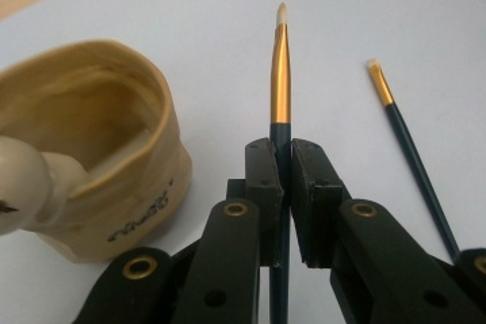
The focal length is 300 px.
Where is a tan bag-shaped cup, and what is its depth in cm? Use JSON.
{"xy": [79, 164], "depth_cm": 10.1}
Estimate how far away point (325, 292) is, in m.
0.161
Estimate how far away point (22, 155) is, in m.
0.079
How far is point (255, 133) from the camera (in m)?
0.198
